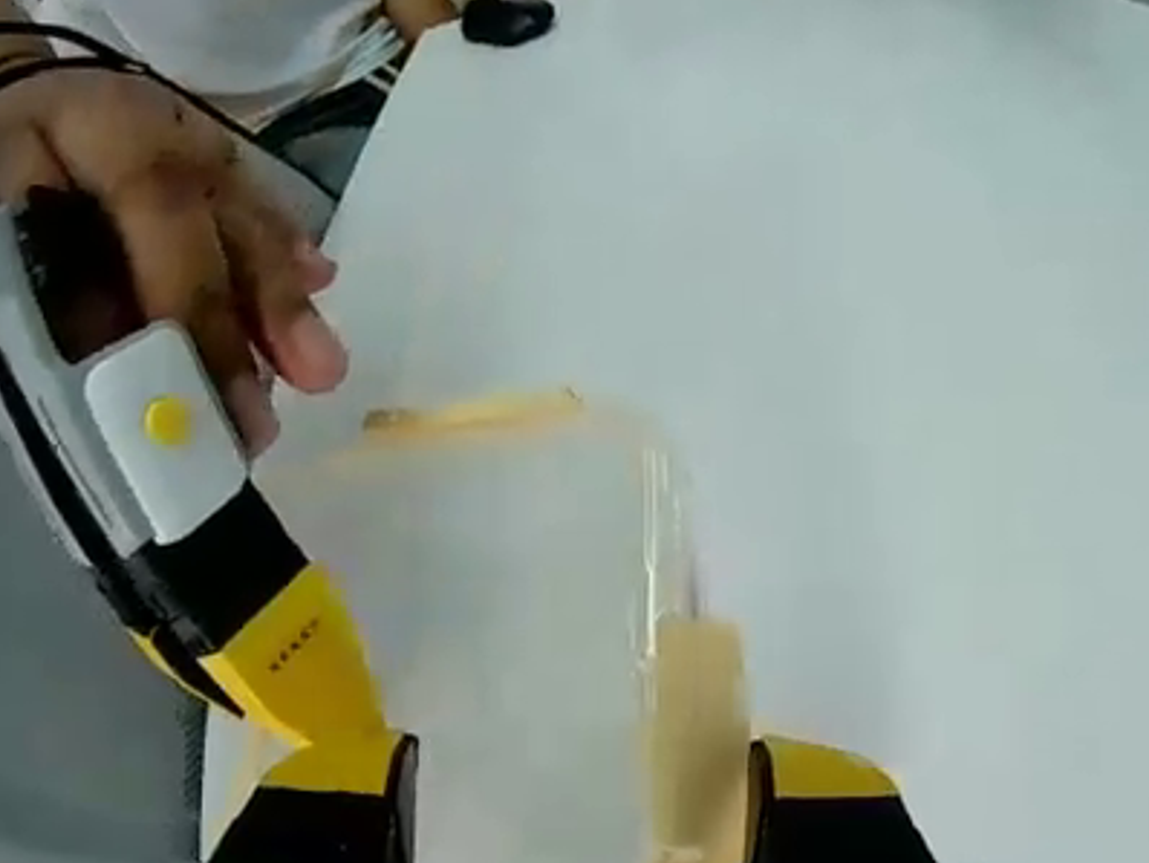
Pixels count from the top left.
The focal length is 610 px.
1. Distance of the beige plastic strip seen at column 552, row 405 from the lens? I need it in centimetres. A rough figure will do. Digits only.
24
